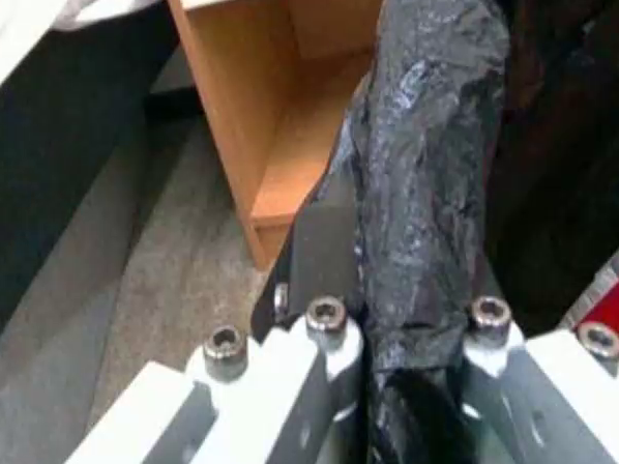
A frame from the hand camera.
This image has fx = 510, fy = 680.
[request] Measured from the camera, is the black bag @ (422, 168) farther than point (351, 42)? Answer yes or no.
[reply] No.
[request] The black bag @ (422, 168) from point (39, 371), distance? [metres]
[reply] Close to 0.513 m.
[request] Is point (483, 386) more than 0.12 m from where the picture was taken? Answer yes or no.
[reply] No.
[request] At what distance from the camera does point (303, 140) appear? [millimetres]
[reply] The depth is 701 mm.
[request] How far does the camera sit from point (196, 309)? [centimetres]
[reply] Its depth is about 66.2 cm.
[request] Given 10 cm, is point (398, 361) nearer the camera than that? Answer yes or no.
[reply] Yes.
